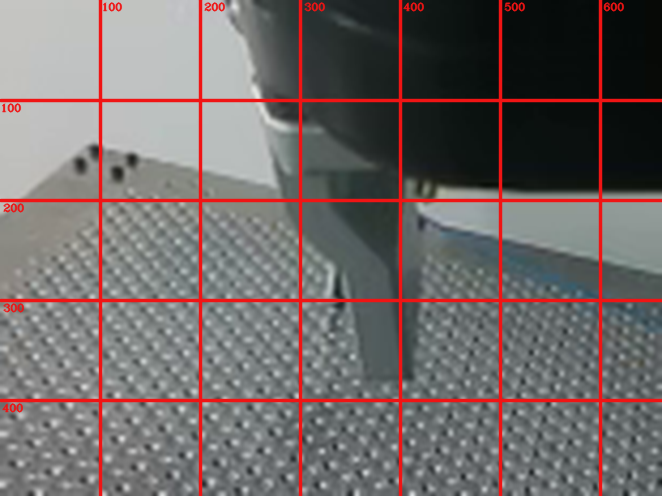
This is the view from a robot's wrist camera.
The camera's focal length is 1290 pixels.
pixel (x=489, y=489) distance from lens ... 76.3 centimetres
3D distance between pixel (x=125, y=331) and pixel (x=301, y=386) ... 12.3 centimetres
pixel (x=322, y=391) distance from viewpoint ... 83.6 centimetres
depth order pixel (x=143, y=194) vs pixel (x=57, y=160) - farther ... pixel (x=57, y=160)
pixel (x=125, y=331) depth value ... 87.5 centimetres
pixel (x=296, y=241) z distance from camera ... 100.8 centimetres
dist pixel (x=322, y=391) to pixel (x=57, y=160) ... 88.0 centimetres
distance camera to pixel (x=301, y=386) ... 84.0 centimetres
